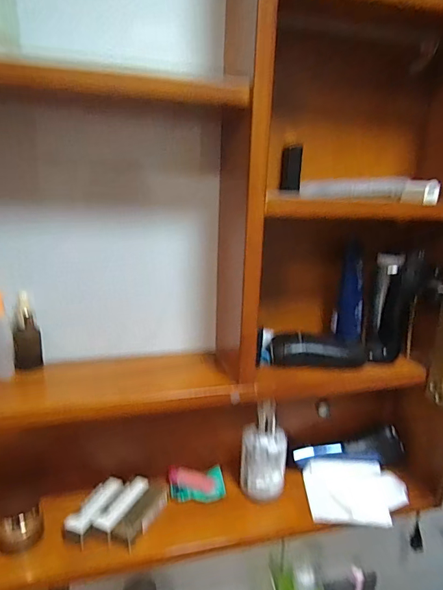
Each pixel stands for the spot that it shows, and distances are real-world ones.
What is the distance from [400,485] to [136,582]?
1.189ft

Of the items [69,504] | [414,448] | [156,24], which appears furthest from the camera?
[414,448]

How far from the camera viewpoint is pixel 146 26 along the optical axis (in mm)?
432

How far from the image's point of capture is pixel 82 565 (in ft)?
1.415

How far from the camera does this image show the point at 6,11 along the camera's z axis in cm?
35.7

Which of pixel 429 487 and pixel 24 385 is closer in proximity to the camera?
pixel 24 385

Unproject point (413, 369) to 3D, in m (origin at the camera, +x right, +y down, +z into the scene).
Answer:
(0.236, 0.091, 0.508)

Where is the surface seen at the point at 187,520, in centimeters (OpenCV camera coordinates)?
(-4.1, 27.0, 49.2)

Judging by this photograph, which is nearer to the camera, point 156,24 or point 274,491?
point 156,24

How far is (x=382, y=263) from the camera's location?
53.8cm

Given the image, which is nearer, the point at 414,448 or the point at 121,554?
the point at 121,554

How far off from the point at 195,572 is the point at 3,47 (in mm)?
722

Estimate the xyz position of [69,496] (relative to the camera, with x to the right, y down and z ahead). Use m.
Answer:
(-0.188, 0.250, 0.512)

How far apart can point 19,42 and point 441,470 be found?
2.226 feet

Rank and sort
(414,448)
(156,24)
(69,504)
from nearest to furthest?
(156,24)
(69,504)
(414,448)

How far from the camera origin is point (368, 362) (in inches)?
19.98

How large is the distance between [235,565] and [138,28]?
2.472ft

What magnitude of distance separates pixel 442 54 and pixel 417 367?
1.213 ft

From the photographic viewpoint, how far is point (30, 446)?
0.503m

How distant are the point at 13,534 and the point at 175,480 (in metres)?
0.187

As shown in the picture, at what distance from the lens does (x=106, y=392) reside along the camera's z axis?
0.487 metres

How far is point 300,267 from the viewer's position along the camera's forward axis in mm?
590

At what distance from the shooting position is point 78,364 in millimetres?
479
